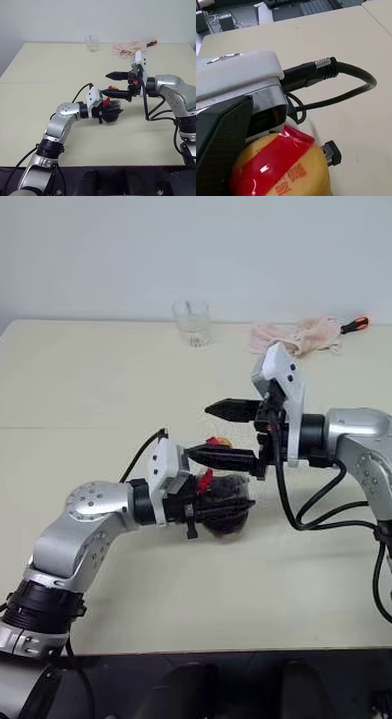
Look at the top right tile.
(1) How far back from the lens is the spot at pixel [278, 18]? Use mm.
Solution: 1003 millimetres
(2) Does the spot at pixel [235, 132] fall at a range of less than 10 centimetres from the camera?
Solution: yes
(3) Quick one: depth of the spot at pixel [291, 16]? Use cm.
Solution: 100 centimetres
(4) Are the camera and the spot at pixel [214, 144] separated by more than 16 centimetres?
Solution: no
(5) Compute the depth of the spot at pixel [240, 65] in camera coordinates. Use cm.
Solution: 11 centimetres
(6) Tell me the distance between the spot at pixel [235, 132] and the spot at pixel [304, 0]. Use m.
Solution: 1.08 metres
